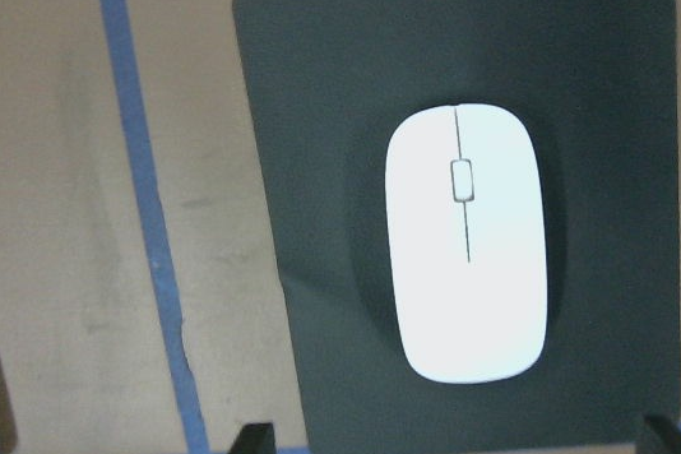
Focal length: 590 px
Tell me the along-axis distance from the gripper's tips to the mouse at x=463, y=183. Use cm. 6
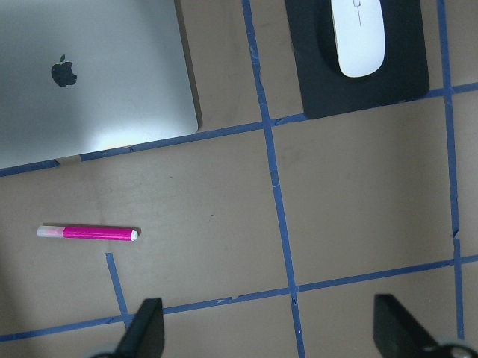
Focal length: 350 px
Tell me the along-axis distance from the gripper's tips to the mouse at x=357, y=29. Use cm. 27
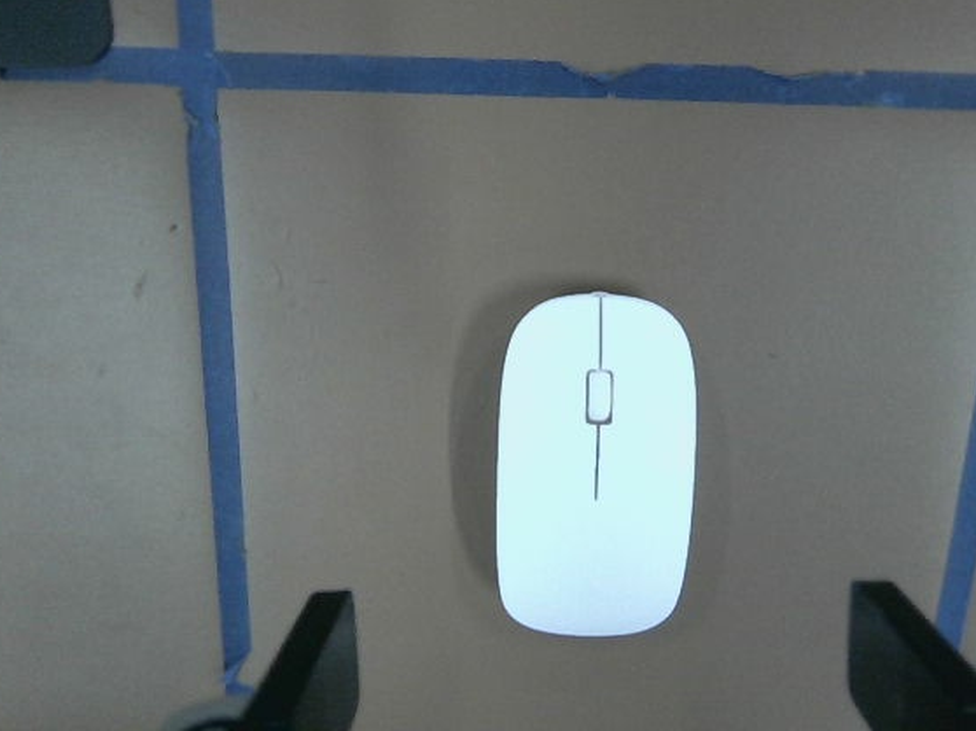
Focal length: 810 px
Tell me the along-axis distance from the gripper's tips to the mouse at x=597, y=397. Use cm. 7
